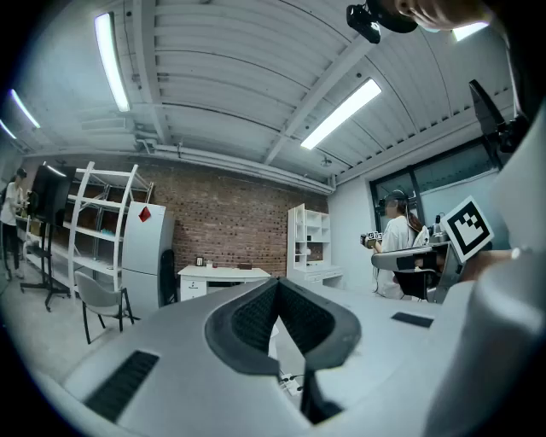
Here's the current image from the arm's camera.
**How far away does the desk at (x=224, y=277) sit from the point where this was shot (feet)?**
4.7

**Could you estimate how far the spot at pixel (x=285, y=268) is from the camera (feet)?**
7.9

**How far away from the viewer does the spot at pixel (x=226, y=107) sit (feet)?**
4.4

